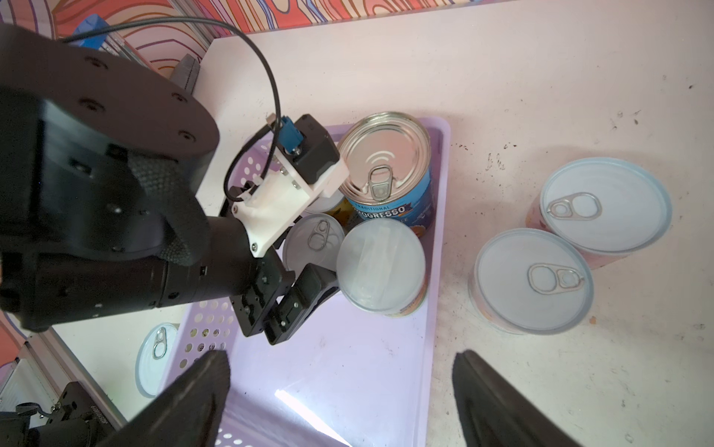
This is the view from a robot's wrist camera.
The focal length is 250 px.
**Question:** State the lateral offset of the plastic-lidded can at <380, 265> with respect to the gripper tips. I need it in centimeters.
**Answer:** 2.9 centimeters to the right

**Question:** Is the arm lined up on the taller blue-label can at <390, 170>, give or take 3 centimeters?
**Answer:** No

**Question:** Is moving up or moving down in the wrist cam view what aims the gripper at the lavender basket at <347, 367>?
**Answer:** Down

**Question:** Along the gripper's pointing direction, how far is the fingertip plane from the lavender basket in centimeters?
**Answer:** 11.6 centimeters

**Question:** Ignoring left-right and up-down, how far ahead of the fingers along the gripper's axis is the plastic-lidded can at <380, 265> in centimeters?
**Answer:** 11.2 centimeters

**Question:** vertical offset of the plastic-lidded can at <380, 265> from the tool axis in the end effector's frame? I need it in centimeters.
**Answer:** 3.6 centimeters down

